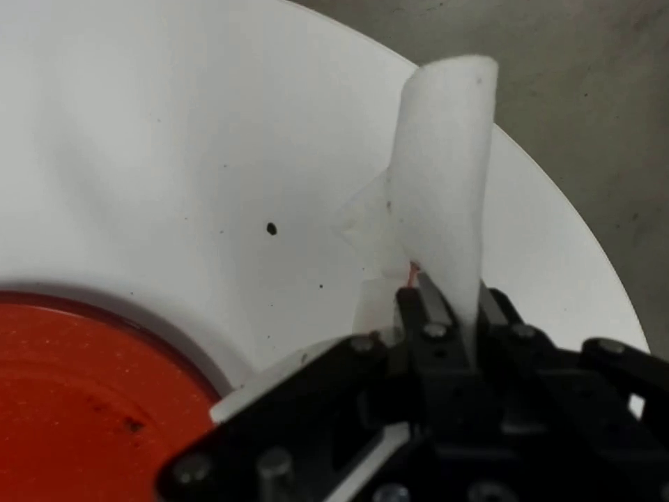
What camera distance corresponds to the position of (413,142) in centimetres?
16.0

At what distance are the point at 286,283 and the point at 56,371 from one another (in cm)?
13.0

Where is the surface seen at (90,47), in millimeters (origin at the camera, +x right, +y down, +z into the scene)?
(-124, -104, 266)

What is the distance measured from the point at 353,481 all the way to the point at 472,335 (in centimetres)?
5.1

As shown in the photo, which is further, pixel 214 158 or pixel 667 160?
pixel 667 160

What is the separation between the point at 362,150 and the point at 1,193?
194 millimetres

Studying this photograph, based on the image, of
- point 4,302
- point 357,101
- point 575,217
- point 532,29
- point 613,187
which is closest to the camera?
point 4,302

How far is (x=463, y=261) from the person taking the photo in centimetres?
15.5

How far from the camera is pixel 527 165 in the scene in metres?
0.331

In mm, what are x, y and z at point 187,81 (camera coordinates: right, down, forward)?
(-79, -91, 279)

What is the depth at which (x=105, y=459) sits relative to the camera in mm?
295

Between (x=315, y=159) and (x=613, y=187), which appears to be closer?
(x=315, y=159)

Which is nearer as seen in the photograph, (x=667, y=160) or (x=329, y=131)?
(x=329, y=131)

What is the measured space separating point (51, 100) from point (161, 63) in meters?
0.058

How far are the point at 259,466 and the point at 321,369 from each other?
0.029 m

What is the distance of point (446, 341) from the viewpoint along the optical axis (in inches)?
4.85

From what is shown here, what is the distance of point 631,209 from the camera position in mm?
1181

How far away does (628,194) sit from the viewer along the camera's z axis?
1.172 metres

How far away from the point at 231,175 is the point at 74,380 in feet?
0.455

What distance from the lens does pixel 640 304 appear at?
124.2 cm

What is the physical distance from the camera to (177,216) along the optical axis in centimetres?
29.1

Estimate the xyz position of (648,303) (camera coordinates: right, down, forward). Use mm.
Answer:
(781, 131, 1246)

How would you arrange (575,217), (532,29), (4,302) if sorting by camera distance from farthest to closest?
(532,29) > (575,217) > (4,302)
